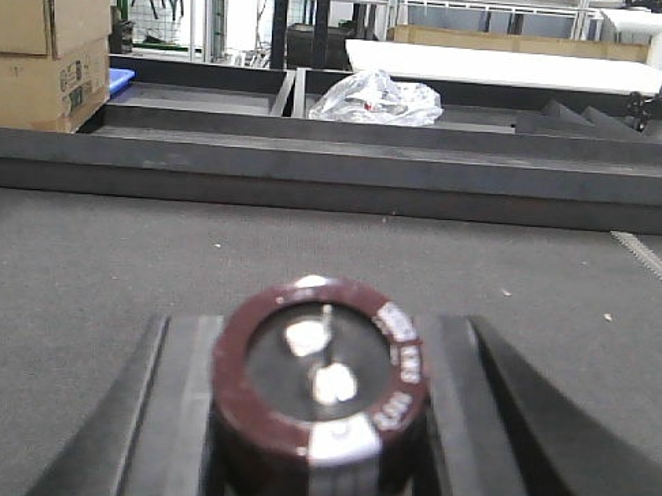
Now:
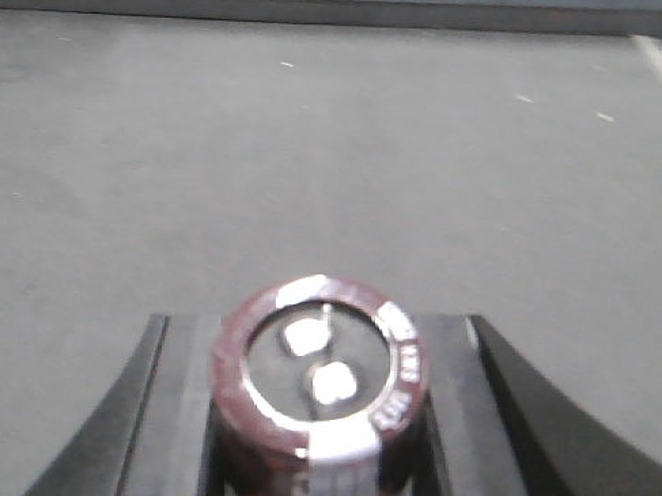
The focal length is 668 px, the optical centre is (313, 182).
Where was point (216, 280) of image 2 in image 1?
out of view
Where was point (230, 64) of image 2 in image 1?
[147, 244]
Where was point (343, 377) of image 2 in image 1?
moved
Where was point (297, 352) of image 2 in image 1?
moved
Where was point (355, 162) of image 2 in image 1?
hidden
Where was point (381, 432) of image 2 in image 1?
moved
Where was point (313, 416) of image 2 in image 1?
moved
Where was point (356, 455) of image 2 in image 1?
moved
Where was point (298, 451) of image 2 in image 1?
moved
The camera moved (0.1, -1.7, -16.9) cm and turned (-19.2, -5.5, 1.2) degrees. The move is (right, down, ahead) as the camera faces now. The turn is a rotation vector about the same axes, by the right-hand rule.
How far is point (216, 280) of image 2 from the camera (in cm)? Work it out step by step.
Match in image 1: out of view, so can't triangulate
Depth ≈ 59.3 cm
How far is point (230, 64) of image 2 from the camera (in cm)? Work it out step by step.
Match in image 1: (147, 244)
Lens distortion: small
Without the rotation = (147, 244) rotated by (19.2, 5.5, -1.2) degrees = (210, 20)
Disparity in y = 20 - 64 = -44 px
Pixels from centre = 20 - 182 = -162 px
Depth = (focal length · move down - pixels from centre · move ahead) / disparity = (668 · (-1.7) - (-162) · (-16.9)) / (-44) = (-1135.6 - 2737.8) / (-44) = -3873.4 / (-44) = 88.0 cm
